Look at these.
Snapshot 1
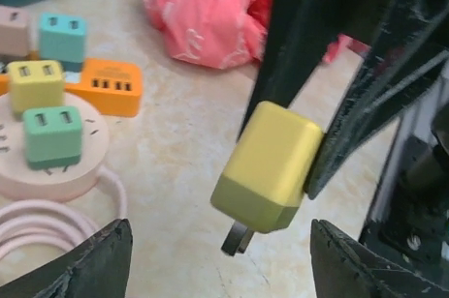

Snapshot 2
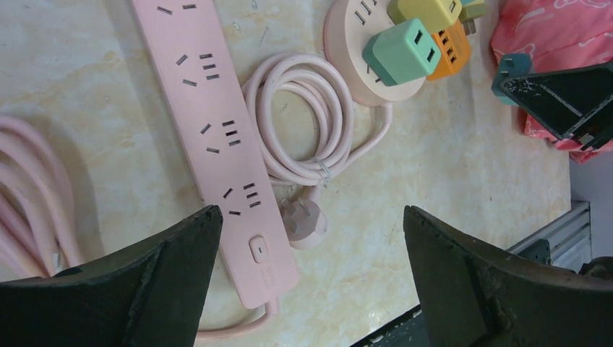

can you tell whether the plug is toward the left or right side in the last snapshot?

right

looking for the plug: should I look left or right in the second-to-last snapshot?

left

